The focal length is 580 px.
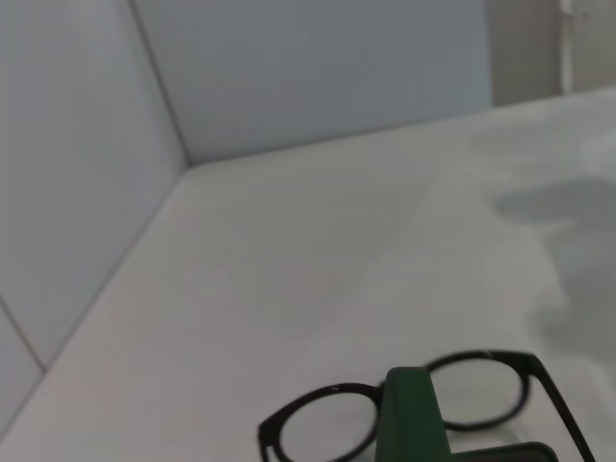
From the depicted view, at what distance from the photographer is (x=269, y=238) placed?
0.56 m

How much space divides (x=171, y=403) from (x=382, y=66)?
46.0 cm

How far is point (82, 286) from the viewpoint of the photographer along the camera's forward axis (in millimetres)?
523

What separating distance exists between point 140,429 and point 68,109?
0.31m

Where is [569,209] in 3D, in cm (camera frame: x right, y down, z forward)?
(21.6, -2.0, 47.7)

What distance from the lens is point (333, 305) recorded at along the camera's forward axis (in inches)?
17.52

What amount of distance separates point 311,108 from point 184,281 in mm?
303

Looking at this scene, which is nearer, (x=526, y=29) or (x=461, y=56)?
(x=461, y=56)

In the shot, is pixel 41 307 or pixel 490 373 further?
pixel 41 307

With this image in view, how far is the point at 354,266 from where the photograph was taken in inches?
19.05

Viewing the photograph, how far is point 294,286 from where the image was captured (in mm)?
481

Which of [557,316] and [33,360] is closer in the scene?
[557,316]

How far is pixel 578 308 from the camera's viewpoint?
38.0 centimetres

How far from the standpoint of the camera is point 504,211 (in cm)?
49.9

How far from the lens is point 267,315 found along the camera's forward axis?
0.46 metres

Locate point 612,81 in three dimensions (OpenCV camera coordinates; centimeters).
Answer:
(82.2, -40.4, 156.4)

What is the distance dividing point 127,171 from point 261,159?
0.18 meters

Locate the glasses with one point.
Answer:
(332, 389)
